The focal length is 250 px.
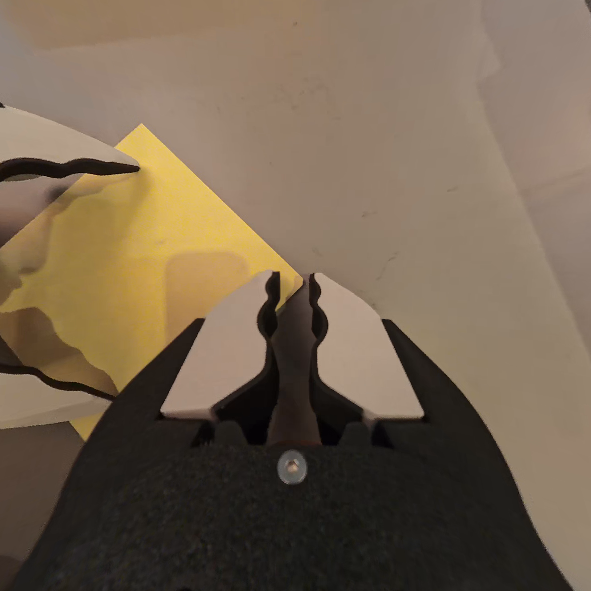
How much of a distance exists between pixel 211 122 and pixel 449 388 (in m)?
0.20

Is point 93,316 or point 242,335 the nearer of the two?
point 242,335

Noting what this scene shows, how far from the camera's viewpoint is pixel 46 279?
0.506 feet

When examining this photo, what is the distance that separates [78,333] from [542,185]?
0.29 meters

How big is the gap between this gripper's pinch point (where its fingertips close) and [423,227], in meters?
0.08

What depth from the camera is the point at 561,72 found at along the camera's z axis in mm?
158

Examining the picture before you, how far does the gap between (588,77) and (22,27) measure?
1.264 ft

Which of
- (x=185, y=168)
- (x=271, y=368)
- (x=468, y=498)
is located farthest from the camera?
(x=185, y=168)

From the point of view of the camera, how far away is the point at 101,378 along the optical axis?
5.74 inches

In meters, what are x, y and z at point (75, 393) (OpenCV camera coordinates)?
(-0.106, 0.047, 0.119)

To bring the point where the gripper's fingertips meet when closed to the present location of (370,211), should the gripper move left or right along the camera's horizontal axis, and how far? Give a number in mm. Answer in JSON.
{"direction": "right", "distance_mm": 47}

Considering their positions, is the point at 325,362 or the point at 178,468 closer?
the point at 178,468

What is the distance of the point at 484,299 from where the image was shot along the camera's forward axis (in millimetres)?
144

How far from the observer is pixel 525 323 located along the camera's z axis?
0.14 metres

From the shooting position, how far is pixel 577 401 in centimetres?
13.5

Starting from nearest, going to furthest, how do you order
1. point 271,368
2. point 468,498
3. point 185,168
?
point 468,498, point 271,368, point 185,168

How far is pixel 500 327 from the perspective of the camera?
14.1cm

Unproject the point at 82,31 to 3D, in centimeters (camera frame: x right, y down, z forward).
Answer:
(-15.1, -18.7, 17.6)

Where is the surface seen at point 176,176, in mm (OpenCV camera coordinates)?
(-77, -77, 160)

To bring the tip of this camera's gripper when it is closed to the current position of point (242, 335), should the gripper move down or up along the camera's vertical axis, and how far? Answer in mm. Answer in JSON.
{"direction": "down", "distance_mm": 24}

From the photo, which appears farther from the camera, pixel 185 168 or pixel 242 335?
pixel 185 168

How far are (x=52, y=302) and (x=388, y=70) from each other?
260 millimetres

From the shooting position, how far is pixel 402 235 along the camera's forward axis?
0.15m

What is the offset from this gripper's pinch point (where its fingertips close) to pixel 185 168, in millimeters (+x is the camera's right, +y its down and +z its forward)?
(-71, -71, 18)

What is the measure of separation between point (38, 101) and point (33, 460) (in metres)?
0.23

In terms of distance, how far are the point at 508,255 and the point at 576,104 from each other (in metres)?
0.11

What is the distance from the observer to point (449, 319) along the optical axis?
143 millimetres
